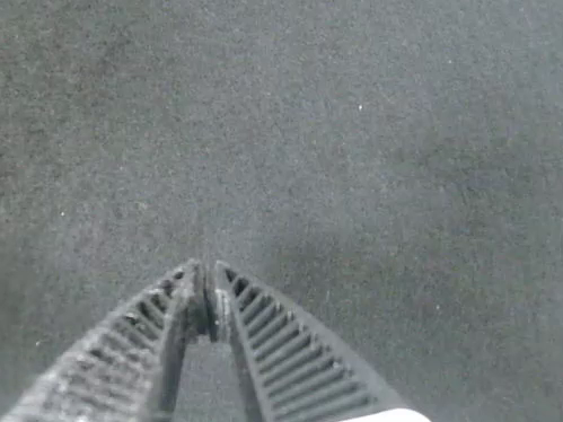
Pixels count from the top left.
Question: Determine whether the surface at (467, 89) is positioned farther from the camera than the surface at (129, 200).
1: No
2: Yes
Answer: 2

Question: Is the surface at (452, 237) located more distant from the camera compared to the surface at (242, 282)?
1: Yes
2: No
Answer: 1

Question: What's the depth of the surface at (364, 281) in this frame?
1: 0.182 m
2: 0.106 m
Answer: 1

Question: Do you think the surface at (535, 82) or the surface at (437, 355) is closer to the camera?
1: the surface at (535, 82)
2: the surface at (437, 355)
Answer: 2

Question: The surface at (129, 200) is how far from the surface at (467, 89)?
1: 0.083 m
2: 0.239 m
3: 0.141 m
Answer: 3

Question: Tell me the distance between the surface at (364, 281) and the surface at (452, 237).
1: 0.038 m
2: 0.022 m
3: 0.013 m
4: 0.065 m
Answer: 1

